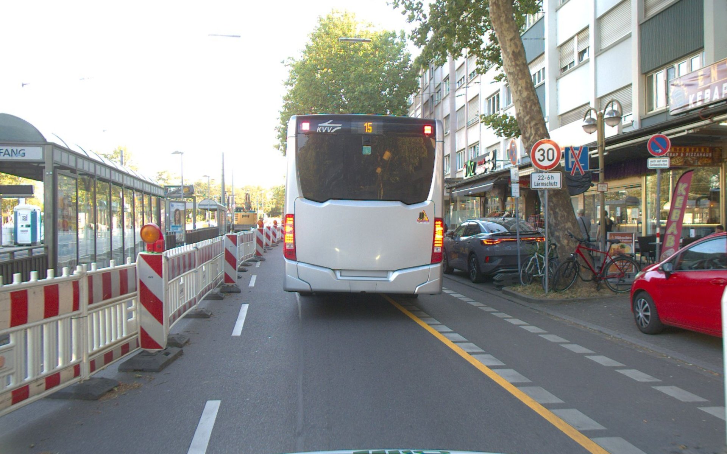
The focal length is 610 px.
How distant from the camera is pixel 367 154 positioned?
919 cm

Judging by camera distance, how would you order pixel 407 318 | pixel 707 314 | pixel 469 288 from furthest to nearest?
pixel 469 288
pixel 407 318
pixel 707 314

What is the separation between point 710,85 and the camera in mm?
13159

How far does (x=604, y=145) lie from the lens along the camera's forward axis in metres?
15.2

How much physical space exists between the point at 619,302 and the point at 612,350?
12.9 ft

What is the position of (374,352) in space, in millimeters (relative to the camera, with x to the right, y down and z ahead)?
(57, 1470, 7292)

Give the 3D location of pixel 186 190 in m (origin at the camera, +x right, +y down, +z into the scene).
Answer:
(-10.31, -1.79, 34.46)

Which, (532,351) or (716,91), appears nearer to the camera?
(532,351)

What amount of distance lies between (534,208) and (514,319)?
67.6ft

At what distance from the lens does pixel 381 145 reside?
9.24m

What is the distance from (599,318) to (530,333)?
1776 mm

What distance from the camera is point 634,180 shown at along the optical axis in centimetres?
2018

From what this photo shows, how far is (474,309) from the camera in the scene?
11.1 metres

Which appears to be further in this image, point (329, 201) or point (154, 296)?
point (329, 201)

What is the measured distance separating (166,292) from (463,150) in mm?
37632

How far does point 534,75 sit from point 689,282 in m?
6.15

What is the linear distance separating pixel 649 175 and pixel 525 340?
13437 mm

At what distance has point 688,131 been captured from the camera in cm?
1367

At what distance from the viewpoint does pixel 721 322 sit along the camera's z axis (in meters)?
7.20

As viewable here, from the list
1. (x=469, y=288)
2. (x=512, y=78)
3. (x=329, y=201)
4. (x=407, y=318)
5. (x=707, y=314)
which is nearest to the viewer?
(x=707, y=314)

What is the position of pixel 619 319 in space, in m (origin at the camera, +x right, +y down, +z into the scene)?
(3.95, 1.45, 9.68)

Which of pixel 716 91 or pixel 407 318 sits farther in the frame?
pixel 716 91

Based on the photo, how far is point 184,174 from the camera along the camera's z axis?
97.7 feet
